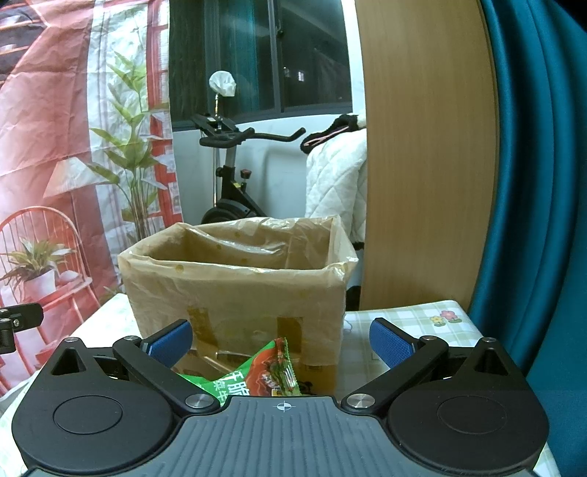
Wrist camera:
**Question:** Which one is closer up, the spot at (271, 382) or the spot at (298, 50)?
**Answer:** the spot at (271, 382)

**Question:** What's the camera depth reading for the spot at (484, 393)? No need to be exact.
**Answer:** roughly 5 centimetres

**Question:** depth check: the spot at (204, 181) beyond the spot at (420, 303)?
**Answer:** yes

